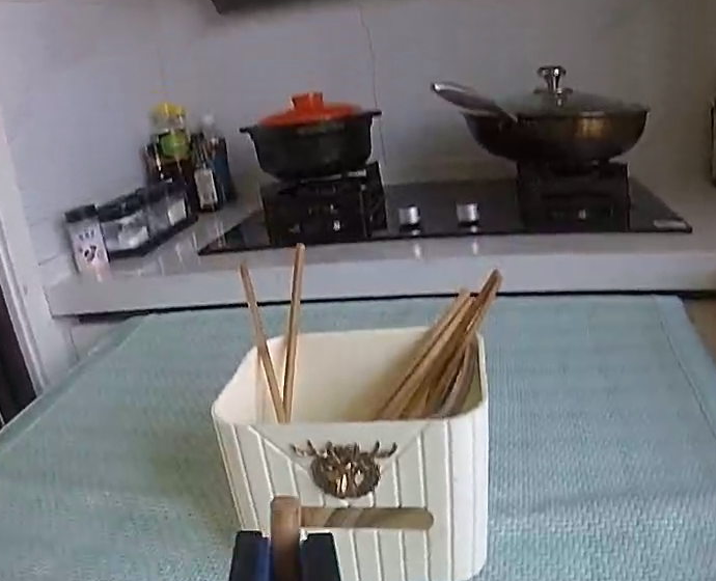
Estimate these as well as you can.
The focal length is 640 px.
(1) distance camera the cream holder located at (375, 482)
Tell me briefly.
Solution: The camera is 34.0 cm from the cream holder located at (375, 482).
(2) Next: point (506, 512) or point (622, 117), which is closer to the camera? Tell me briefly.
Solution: That would be point (506, 512).
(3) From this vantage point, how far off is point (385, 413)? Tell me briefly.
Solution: Its depth is about 42.3 cm.
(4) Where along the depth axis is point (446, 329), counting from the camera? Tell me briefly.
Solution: It's roughly 43.3 cm from the lens.
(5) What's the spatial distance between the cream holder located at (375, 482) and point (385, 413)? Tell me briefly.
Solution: ~8.6 cm
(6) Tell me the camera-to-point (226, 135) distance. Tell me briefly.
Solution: 139.8 cm from the camera.
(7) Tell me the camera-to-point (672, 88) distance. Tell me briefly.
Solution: About 116.7 cm.
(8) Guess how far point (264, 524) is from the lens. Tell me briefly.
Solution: About 36.6 cm from the camera.
